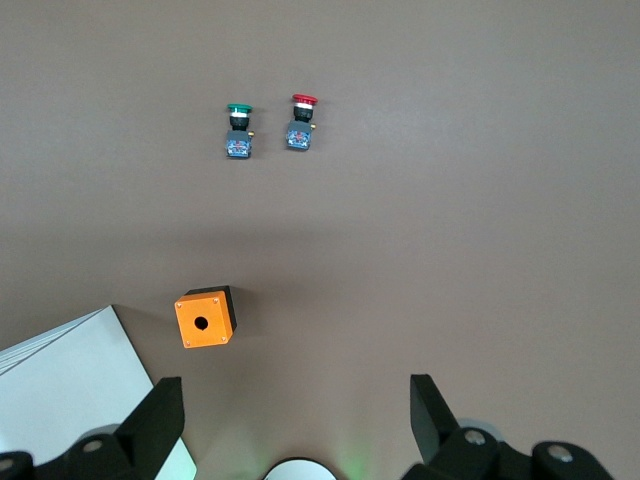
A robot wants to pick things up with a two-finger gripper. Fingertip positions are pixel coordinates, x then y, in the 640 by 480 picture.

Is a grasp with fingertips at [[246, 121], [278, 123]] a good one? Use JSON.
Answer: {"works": false, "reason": "finger_hits_object"}

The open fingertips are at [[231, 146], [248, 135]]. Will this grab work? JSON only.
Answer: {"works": false, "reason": "too_narrow"}

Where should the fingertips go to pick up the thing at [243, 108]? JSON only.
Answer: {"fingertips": [[224, 131], [259, 133]]}

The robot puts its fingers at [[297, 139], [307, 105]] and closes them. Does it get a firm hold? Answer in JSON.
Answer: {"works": false, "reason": "too_narrow"}

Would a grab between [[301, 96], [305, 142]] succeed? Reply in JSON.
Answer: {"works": false, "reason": "finger_hits_object"}

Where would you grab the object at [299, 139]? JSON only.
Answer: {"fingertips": [[285, 119], [319, 126]]}

